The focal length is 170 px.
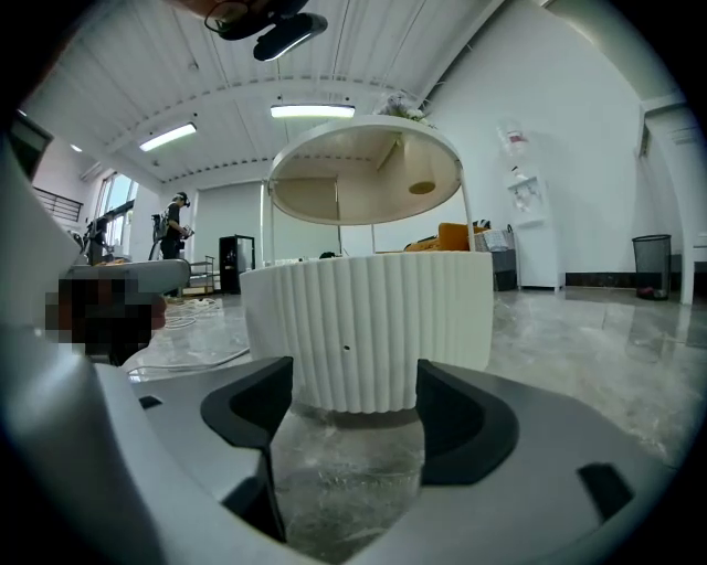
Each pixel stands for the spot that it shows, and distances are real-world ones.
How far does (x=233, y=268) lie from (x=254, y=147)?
246.2 centimetres

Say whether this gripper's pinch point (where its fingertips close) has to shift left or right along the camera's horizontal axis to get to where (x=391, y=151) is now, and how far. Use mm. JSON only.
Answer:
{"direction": "right", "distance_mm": 96}

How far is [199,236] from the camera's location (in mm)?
2994

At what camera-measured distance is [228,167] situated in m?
2.883

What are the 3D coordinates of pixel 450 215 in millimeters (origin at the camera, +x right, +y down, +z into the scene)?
(1224, -815, 1881)

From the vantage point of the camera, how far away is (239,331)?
56.0cm

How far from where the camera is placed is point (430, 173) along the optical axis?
16.77 inches

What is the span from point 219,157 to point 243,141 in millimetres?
761

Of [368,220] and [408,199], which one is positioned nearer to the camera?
[408,199]

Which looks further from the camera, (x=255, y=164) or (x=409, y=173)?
(x=255, y=164)

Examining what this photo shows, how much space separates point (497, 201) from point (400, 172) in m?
1.550

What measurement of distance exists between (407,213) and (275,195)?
21.33 inches

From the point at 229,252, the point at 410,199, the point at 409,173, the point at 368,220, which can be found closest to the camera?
the point at 409,173

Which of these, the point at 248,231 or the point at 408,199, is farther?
the point at 248,231

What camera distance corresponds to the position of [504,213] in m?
1.194

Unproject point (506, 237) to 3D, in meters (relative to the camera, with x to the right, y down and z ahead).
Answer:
(1.044, -0.287, 0.892)

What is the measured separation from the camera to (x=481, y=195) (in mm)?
1399

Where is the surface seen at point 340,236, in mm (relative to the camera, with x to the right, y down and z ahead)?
(-281, -935, 3551)

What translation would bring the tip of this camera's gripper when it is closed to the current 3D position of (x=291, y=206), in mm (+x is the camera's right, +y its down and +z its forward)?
(-210, -306, 427)

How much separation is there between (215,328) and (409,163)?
942mm

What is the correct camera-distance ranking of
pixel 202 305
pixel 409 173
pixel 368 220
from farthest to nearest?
pixel 202 305
pixel 368 220
pixel 409 173

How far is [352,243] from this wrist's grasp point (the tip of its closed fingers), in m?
3.590

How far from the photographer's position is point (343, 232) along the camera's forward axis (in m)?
3.550

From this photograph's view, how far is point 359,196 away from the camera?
568 millimetres

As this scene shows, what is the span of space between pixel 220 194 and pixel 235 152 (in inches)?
42.26

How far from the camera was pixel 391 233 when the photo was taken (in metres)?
3.411

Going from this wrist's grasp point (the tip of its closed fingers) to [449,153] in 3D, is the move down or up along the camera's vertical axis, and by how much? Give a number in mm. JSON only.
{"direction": "up", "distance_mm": 341}
